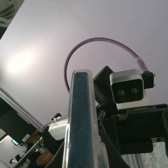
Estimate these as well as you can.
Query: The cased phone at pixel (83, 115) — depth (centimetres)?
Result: Approximately 6.9 centimetres.
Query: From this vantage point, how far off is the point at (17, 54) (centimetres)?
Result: Approximately 81.4 centimetres.
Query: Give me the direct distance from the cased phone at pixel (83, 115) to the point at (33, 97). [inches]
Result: Approximately 33.6 inches.
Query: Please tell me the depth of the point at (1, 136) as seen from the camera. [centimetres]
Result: Approximately 394.7 centimetres.
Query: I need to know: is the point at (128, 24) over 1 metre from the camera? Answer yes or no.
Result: No.
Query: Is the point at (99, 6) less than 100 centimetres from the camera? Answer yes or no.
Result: Yes.
